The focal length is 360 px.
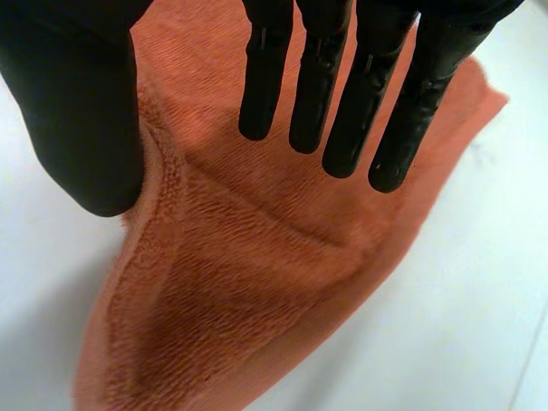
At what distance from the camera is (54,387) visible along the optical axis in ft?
0.436

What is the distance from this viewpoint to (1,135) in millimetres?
167

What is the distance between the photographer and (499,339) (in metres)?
0.218

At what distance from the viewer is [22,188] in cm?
16.0

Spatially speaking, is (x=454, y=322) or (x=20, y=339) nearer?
(x=20, y=339)

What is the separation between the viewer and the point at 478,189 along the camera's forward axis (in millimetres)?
274

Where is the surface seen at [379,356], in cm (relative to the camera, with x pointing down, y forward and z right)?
(7.8, 18.5, 5.4)

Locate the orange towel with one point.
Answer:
[234, 291]

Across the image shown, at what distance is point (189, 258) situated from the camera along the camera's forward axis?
0.154 m

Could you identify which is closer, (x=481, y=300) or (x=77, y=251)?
(x=77, y=251)

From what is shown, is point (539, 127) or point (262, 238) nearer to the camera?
point (262, 238)

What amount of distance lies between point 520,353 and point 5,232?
287mm

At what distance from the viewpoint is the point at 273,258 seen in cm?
16.4

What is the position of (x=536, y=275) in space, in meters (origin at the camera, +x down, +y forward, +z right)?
(0.050, 0.255, 0.187)

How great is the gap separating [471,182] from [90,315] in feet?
0.881

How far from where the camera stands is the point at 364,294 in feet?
0.625

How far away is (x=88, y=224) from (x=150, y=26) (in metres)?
0.122

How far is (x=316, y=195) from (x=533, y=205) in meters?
0.212
